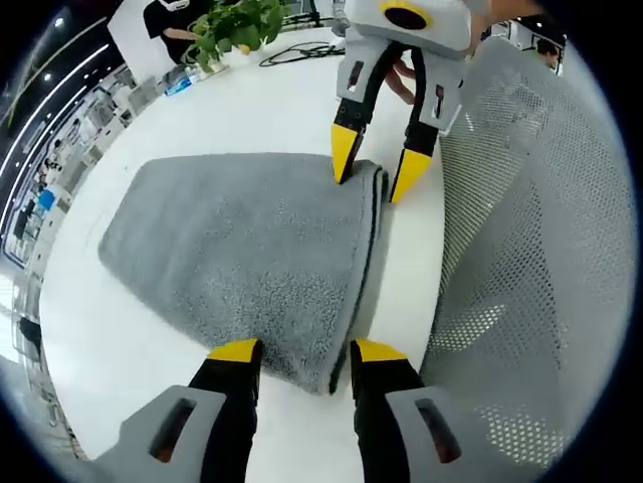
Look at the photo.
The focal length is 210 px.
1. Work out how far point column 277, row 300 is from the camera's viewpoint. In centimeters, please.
13
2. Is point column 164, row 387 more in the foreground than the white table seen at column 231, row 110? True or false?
True
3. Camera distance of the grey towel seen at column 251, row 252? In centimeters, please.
15
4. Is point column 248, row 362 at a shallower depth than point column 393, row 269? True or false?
True
